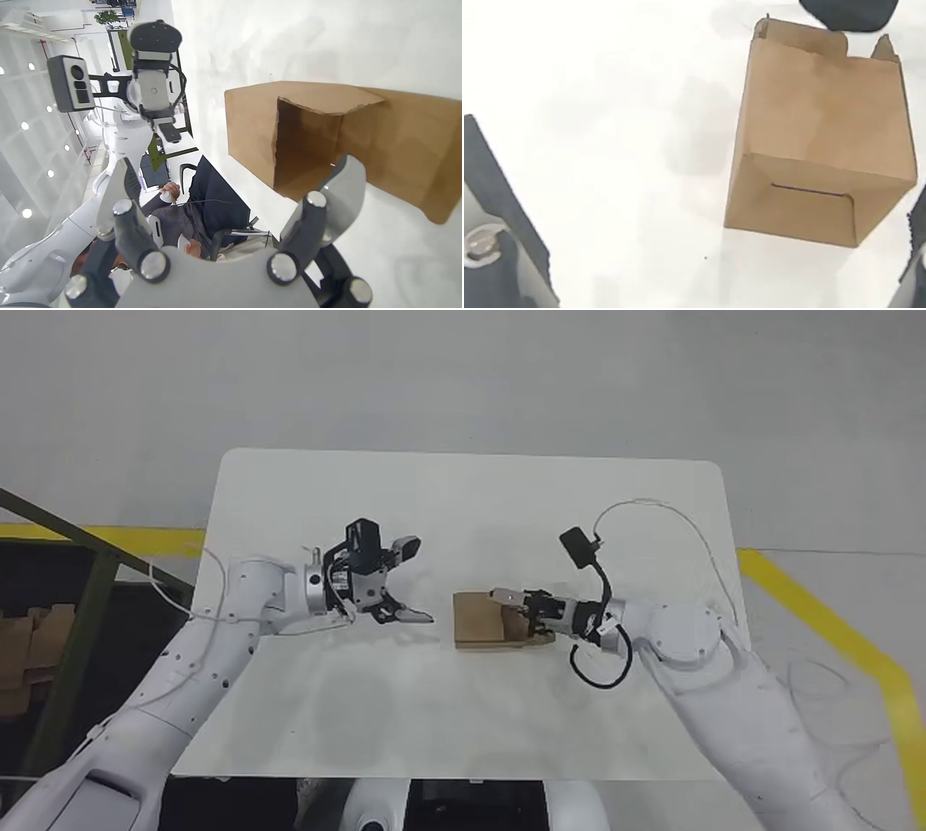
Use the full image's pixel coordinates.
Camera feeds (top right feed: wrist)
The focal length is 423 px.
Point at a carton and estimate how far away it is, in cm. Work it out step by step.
Position in the image: (819, 132)
Endpoints: (738, 121), (914, 149)
Apparent size = sqrt((914 - 738)**2 + (149 - 121)**2) = 178 px
Physical size ~ 8.4 cm
Distance = focal length * physical size / apparent size = 423 * 8.4 / 178 = 20.0 cm
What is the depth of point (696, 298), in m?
0.219
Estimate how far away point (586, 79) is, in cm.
30.9
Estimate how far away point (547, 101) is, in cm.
29.2
